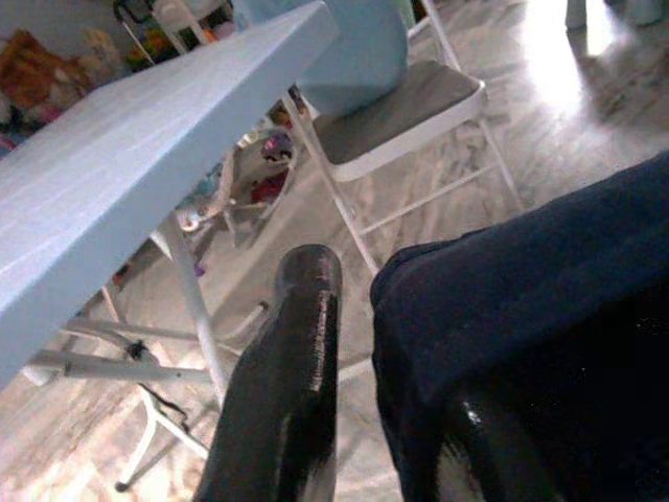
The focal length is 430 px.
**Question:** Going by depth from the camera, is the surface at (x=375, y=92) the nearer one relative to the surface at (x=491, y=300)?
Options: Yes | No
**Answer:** No

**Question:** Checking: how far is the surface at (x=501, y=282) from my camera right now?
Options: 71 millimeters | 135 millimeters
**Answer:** 71 millimeters

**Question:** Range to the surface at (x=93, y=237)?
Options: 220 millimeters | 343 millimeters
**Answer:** 343 millimeters

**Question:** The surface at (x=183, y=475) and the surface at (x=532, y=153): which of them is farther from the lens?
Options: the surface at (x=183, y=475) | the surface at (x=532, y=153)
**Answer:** the surface at (x=532, y=153)

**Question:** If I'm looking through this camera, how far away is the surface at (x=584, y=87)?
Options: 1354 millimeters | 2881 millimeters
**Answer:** 1354 millimeters

